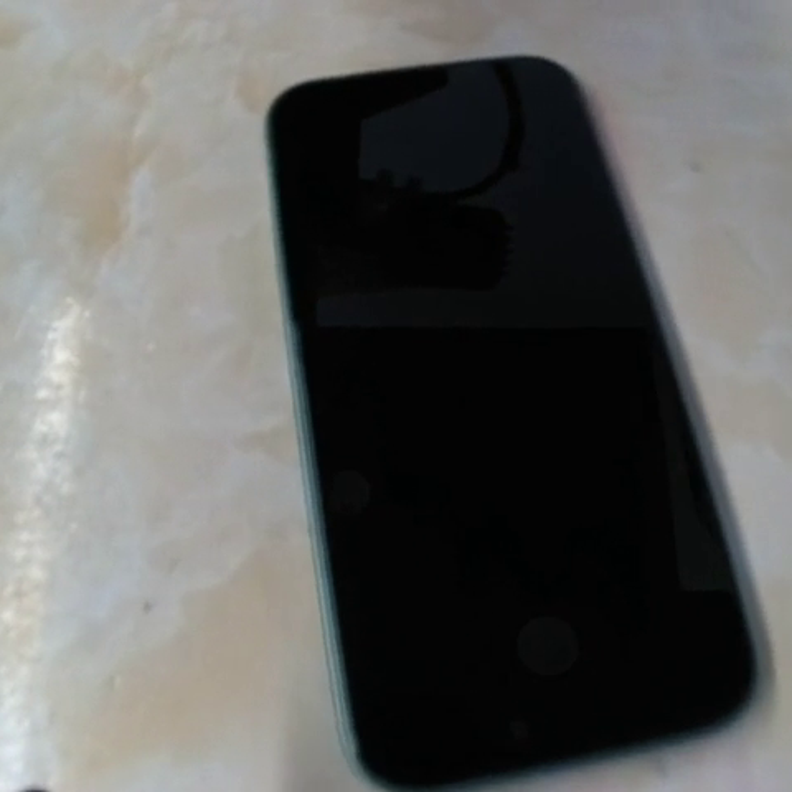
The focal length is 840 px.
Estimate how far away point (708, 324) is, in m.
0.17
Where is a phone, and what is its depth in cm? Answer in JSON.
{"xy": [532, 593], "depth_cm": 13.9}
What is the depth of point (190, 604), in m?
0.15
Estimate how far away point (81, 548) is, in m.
0.15
